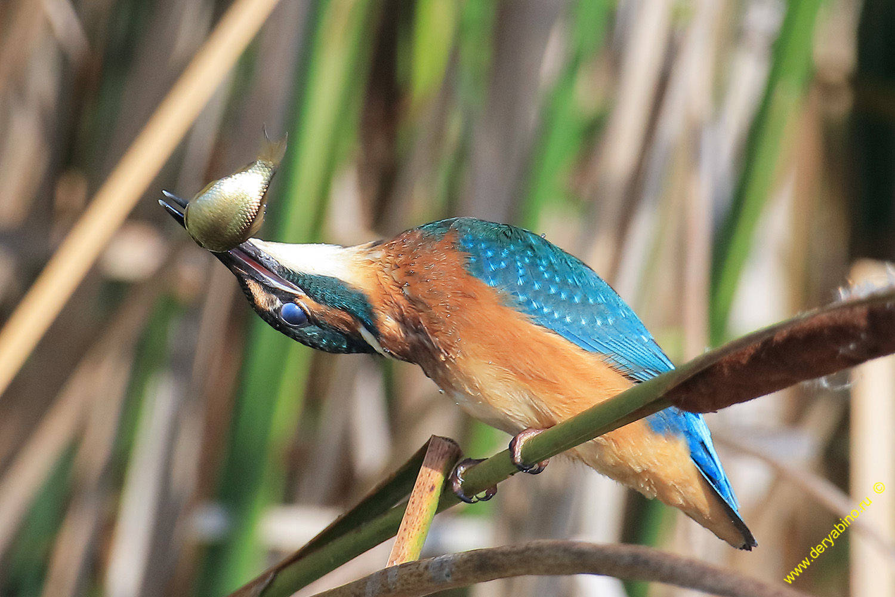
What is the longest dimension of the common kingfisher? Around 6.4 inches
I'm curious how wide the common kingfisher is. Around 1.8 inches
